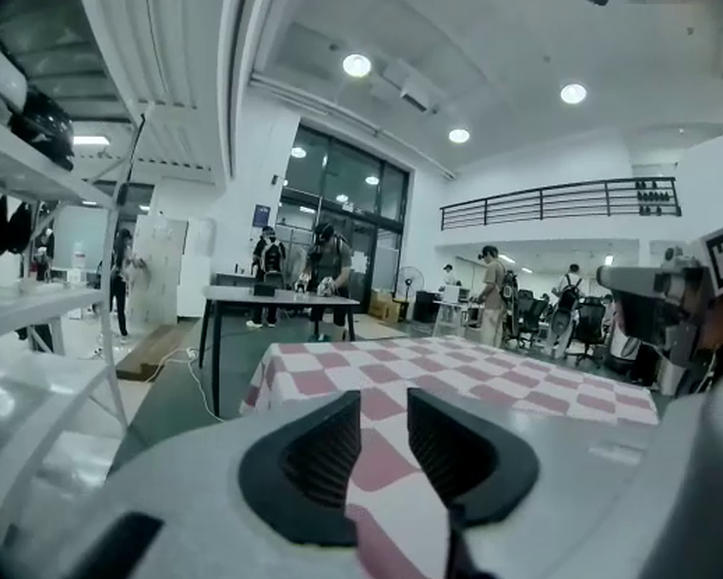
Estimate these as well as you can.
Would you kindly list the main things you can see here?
I can see black gripper fingers, a table with a checkered cover, another table, white shelving, several people, office chairs, a standing fan, a balcony railing and round ceiling lights.
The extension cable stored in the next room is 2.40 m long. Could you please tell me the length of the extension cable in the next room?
It is 2.40 m.
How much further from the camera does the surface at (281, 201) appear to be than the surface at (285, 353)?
From the camera, the surface at (281, 201) is more distant than the surface at (285, 353) by 376.5 cm.
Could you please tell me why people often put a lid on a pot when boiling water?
A lid traps heat and steam, so the water comes to the boil faster.
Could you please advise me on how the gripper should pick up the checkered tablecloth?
Please pinch a loose edge gently and lift it slowly, so the fabric doesn't snag or drag anything along with it.
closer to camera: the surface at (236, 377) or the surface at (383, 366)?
From the camera's viewpoint, the closer of the surface at (236, 377) and the surface at (383, 366) is the surface at (383, 366).
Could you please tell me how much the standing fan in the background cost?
I'm sorry, but I can't tell the fan's price from a photo.
